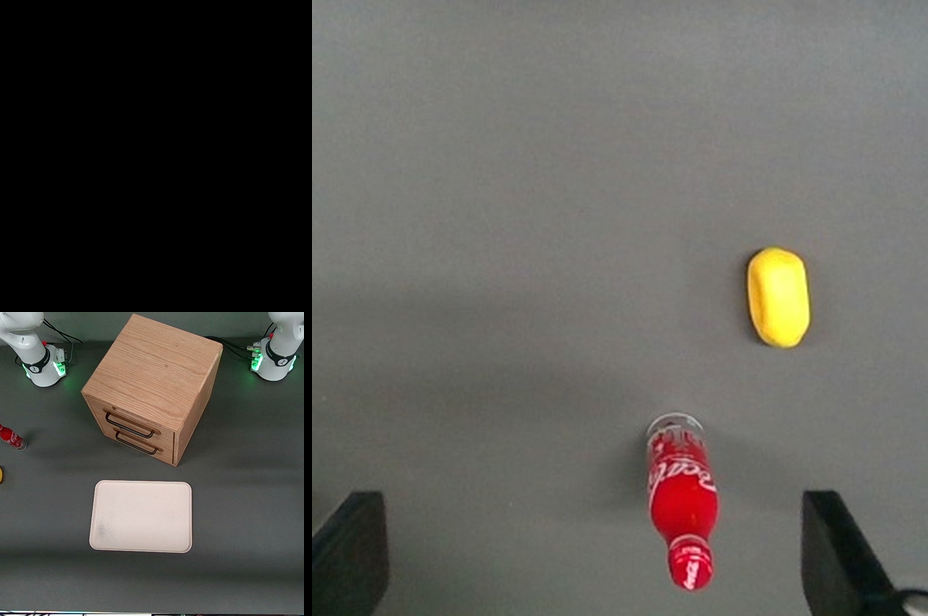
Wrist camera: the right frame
axial distance tip to the small red coke bottle at pixel (681, 503):
32.3 cm
sideways alignment to the small red coke bottle at pixel (681, 503):
right by 4.3 cm
